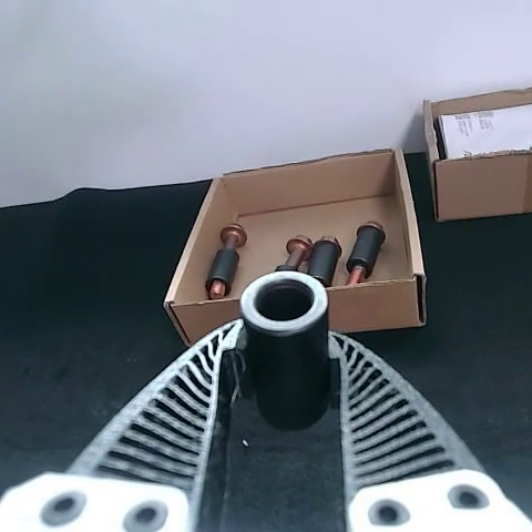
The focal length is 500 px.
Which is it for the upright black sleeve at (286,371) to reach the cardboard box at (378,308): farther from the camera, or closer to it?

farther

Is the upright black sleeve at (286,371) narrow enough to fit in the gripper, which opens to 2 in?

yes

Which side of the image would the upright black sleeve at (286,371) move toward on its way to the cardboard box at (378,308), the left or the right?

right

